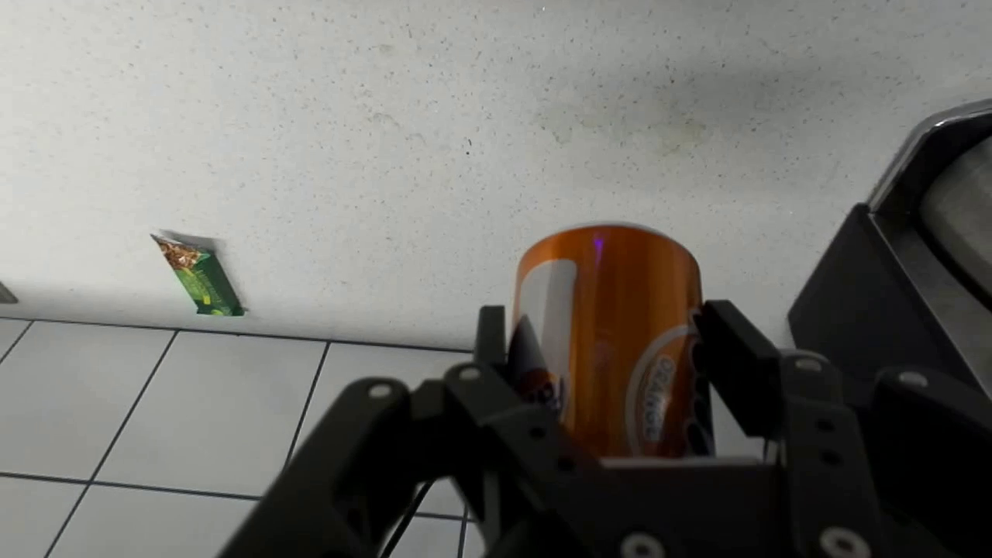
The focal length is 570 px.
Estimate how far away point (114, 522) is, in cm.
56.8
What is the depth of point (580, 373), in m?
0.14
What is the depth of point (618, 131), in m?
0.44
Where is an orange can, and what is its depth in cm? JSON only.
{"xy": [620, 294], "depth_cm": 14.9}
